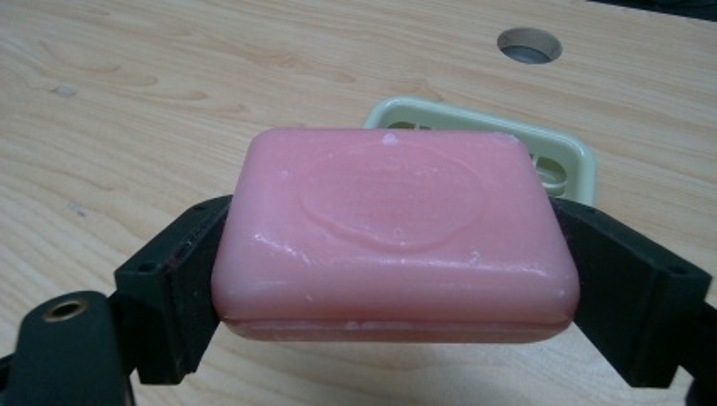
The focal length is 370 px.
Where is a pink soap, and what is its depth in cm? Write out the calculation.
Location: (394, 241)
Endpoints: (224, 233), (562, 238)
Apparent span = √((562 − 224)² + (238 − 233)²) = 338 px
Real span ≈ 7.1 cm
Distance = focal length × real span / apparent span = 370 × 7.1 / 338 = 7.8 cm
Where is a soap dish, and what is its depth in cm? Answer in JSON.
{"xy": [563, 159], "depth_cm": 19.4}
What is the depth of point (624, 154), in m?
0.227
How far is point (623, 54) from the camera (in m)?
0.281
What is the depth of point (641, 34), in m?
0.295
